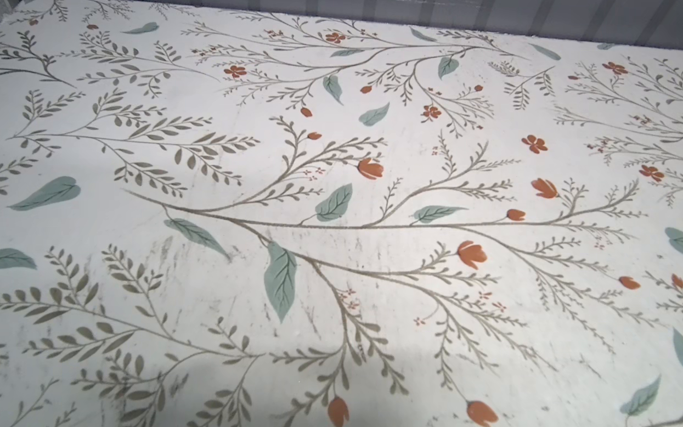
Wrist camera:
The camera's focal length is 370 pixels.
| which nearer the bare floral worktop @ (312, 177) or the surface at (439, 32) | The bare floral worktop @ (312, 177). |
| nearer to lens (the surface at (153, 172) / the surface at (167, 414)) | The surface at (167, 414). |
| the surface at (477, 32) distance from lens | 14 inches. |
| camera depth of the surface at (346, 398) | 6 inches. |
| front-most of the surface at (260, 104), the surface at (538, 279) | The surface at (538, 279). |
